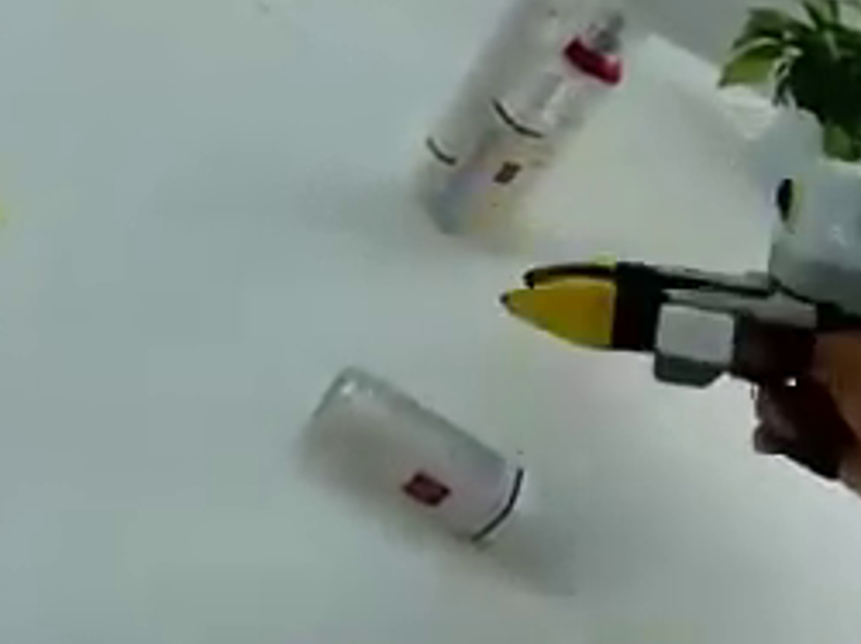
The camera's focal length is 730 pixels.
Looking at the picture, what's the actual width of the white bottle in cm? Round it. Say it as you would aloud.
Three centimetres.

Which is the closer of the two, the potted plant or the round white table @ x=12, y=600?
The round white table.

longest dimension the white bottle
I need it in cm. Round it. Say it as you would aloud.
Eight centimetres.

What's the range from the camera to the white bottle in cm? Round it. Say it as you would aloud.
Twenty-seven centimetres.

